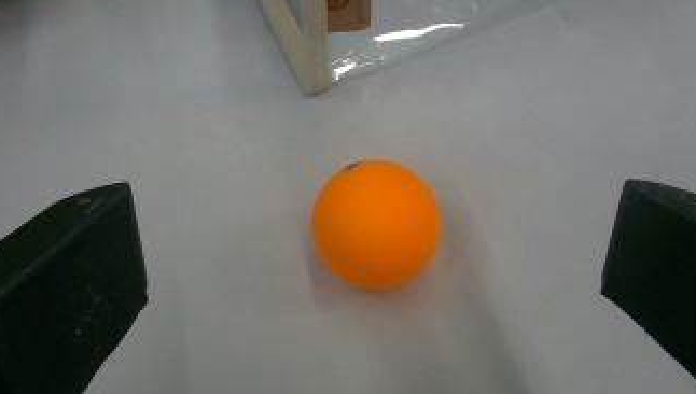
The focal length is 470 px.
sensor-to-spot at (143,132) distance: 20.7 centimetres.
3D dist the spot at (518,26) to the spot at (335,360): 16.6 centimetres.
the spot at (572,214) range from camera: 16.4 centimetres.
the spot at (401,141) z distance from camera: 18.8 centimetres.
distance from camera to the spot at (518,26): 21.4 centimetres.
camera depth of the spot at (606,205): 16.4 centimetres.
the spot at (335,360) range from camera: 14.8 centimetres.
